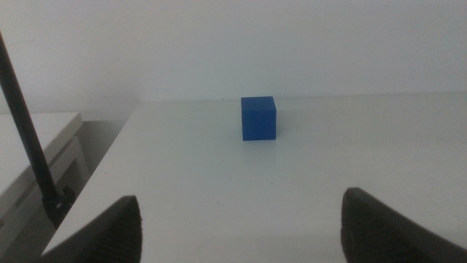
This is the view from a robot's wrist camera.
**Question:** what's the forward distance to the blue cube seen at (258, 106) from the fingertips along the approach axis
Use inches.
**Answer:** 14.7 inches

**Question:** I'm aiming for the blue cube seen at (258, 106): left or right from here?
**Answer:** right

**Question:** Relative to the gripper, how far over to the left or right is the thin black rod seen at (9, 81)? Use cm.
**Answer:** left: 28.7 centimetres

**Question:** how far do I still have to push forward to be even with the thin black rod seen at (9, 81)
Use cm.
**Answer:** 31.7 centimetres

